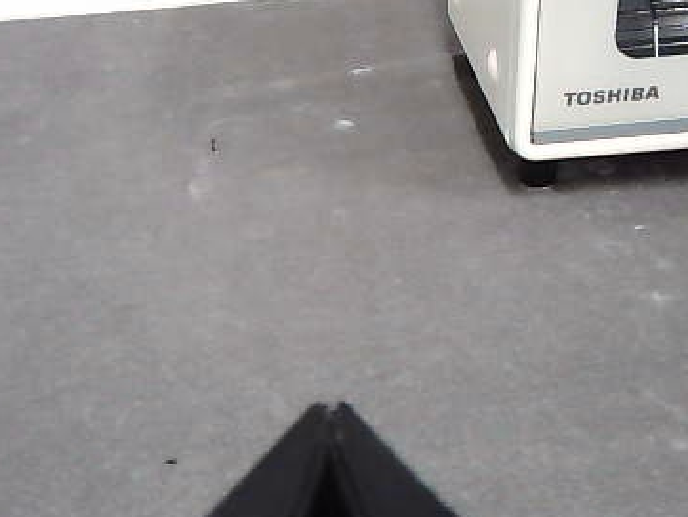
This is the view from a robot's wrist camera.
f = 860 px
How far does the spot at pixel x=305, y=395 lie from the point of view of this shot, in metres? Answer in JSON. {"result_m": 0.312}
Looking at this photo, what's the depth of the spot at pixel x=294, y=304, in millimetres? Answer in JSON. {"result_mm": 359}
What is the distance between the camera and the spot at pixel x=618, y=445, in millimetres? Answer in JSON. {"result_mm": 283}
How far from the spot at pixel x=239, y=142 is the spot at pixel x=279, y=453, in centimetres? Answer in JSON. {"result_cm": 39.7}
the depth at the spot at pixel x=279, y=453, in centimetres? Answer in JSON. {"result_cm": 11.1}
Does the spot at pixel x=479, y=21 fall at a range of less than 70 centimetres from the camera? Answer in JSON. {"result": true}
